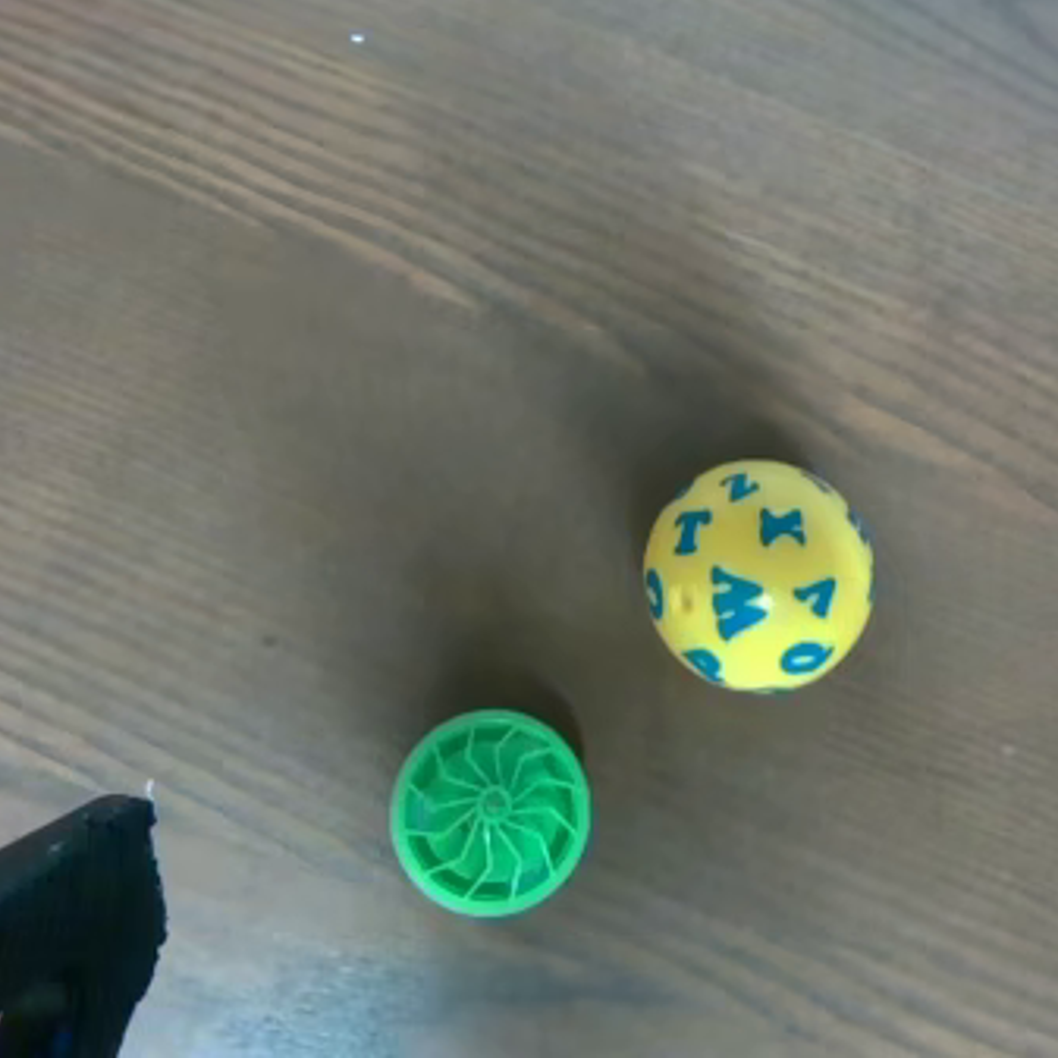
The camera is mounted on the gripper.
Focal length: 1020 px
<question>In the camera image, is it false that the yellow ball isn't on the green ribbed disc's left?</question>
<answer>no</answer>
<question>Which is nearer to bumping into the bottom border of the picture: the green ribbed disc or the yellow ball?</question>
<answer>the green ribbed disc</answer>
<question>If a spotlight sweeping sideways lit the yellow ball first and then the green ribbed disc, which way was it moving, right or left?</question>
<answer>left</answer>
